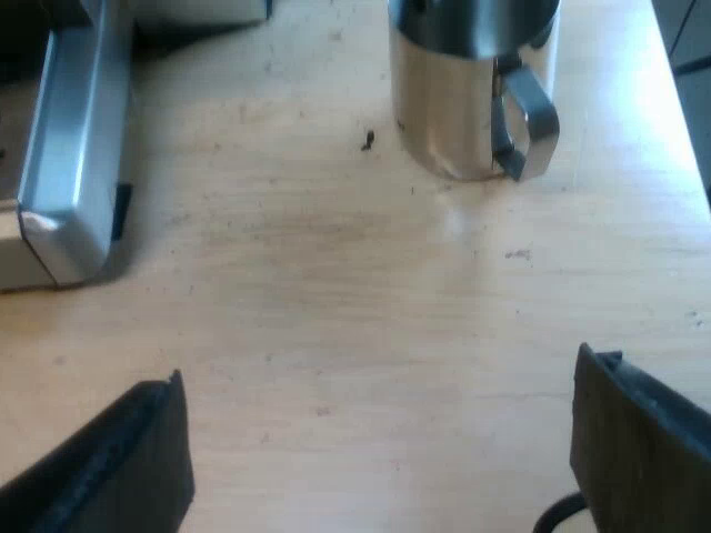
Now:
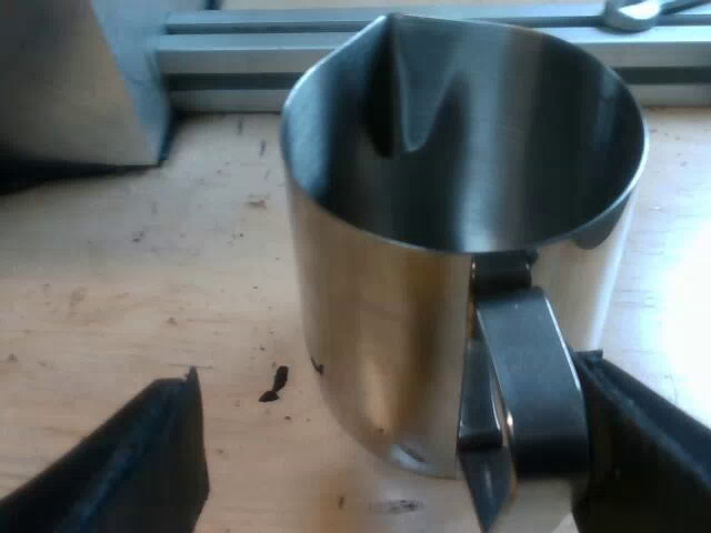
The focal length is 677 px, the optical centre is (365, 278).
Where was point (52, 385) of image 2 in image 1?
[245, 156]
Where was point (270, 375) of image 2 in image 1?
[364, 136]
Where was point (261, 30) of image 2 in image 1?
out of view
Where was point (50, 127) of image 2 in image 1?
[200, 1]
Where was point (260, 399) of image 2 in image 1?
[361, 149]
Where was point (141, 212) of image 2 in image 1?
[264, 51]
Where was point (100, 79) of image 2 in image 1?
out of view
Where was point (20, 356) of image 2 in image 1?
[221, 144]
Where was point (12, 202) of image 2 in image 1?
[181, 55]
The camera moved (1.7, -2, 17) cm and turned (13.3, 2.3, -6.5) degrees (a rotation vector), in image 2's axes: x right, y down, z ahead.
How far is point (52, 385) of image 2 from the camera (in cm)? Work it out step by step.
In image 1: (245, 156)
Lens distortion: small
Corrected for the turn = (245, 156) rotated by (-13.3, -2.3, 6.5) degrees = (225, 300)
Shift in x = 225 - 52 = 173 px
Pixels from centre = 225 - 365 = -140 px
Depth = (focal length * move right - pixels from centre * move ahead) / shift = (677 * 1.7 - (-140) * 17) / 173 = (1150.9 - (-2380)) / 173 = 3530.9 / 173 = 20.4 cm
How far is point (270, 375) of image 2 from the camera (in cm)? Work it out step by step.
In image 1: (364, 136)
Lens distortion: small
Corrected for the turn = (364, 136) rotated by (-13.3, -2.3, 6.5) degrees = (344, 294)
Shift in y = 294 - 375 = -81 px
Pixels from centre = 294 - 278 = 16 px
Depth = (focal length * move down - pixels from centre * move ahead) / shift = (677 * (-2) - 16 * 17) / (-81) = (-1354 - 272) / (-81) = -1626 / (-81) = 20.1 cm
